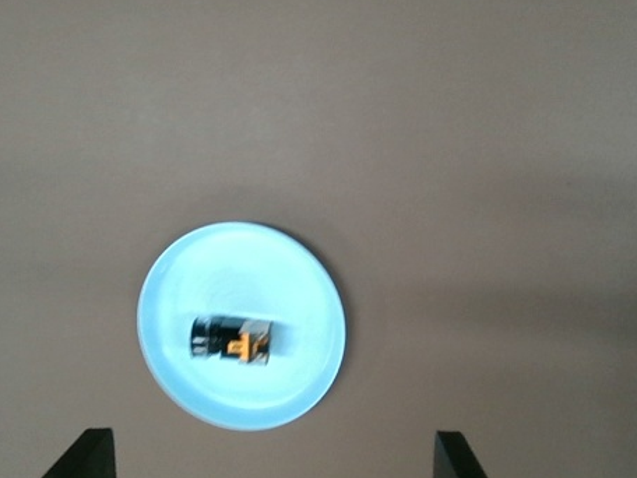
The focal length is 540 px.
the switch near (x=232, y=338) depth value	44.8 cm
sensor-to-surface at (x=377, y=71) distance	42.9 cm
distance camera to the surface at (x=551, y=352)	44.0 cm
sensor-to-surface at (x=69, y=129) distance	47.9 cm
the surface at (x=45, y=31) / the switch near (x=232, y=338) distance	31.2 cm
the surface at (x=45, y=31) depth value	46.9 cm
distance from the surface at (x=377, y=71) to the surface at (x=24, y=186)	33.5 cm
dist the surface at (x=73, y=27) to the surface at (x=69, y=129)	8.6 cm
